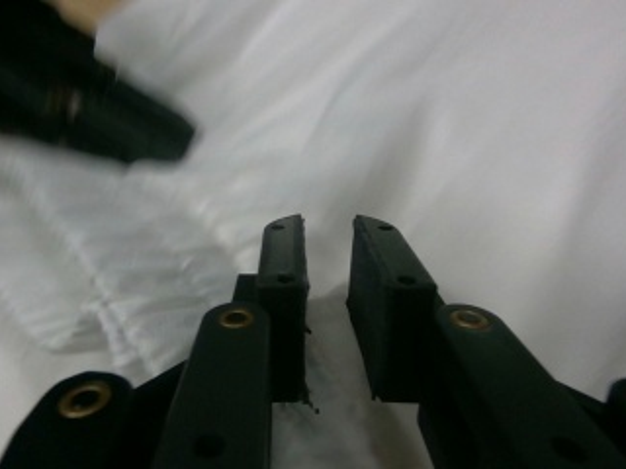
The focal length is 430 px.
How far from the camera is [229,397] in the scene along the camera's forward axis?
2.09 inches

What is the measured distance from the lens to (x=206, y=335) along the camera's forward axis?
0.07 metres

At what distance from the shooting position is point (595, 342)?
0.421 feet

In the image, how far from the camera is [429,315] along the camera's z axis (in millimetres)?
76

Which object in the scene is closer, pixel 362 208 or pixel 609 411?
pixel 609 411

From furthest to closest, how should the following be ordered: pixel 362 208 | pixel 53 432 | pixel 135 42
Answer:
pixel 135 42
pixel 362 208
pixel 53 432

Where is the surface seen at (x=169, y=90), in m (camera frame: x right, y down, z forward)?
(-0.083, -0.083, 0.239)

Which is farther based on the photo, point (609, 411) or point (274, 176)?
point (274, 176)

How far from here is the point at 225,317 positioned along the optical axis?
0.231 ft

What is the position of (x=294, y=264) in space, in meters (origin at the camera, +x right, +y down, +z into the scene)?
(-0.004, 0.006, 0.085)

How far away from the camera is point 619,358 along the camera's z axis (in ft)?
0.41

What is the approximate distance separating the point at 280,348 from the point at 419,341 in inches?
0.99

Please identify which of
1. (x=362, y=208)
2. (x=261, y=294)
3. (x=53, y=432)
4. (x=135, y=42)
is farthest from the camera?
(x=135, y=42)

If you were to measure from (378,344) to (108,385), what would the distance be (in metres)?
0.05

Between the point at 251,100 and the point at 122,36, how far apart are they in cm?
13.8

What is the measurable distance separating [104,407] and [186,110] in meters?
0.20

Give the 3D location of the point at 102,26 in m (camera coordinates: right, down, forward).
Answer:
(-0.154, -0.153, 0.300)

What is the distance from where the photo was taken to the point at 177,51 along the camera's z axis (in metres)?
0.26

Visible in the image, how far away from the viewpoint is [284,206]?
17.8 cm

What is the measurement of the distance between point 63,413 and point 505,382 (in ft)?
0.19

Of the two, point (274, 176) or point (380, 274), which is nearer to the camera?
point (380, 274)

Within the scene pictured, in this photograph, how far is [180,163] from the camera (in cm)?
20.1

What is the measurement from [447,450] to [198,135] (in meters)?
0.18
